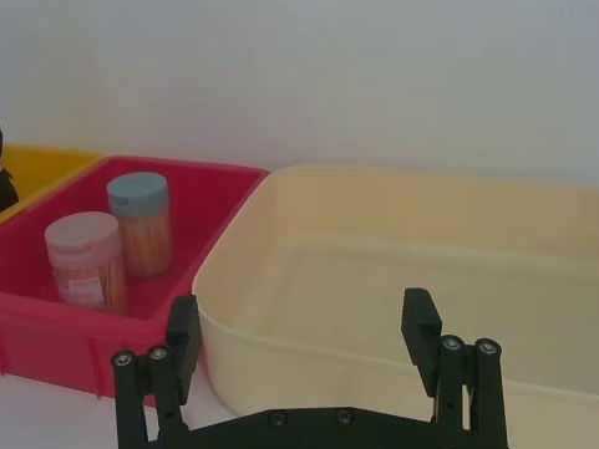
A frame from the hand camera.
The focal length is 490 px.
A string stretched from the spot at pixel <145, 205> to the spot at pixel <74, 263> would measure 84mm.
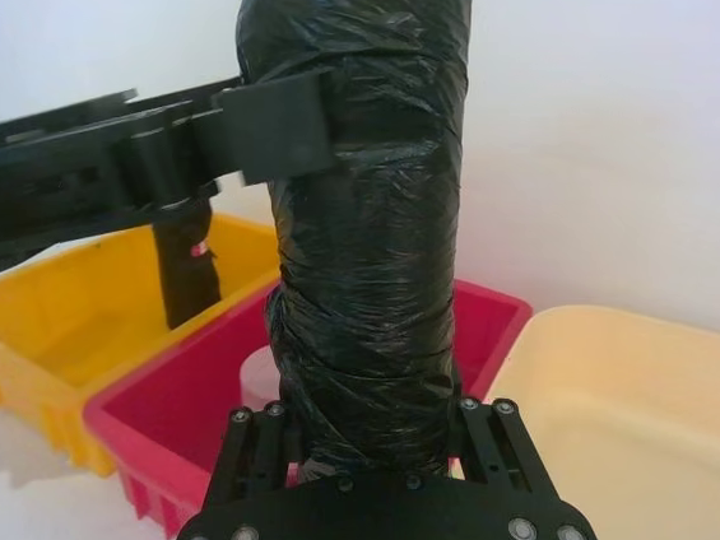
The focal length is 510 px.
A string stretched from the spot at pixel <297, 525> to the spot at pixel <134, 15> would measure 595mm.
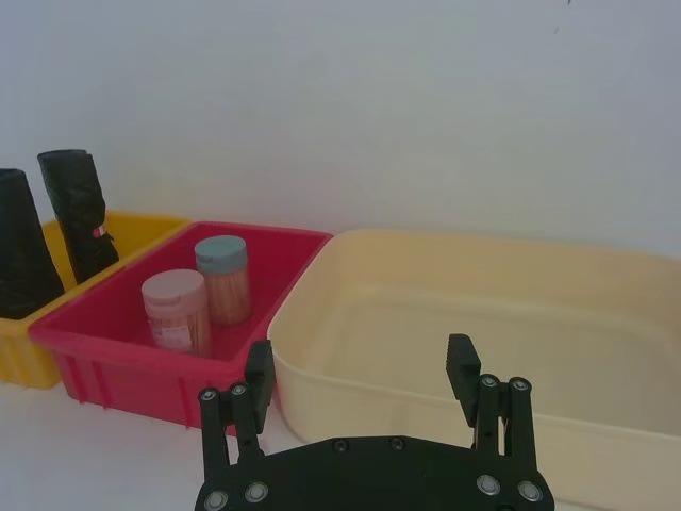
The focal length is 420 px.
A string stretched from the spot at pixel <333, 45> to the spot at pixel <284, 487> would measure 459mm.
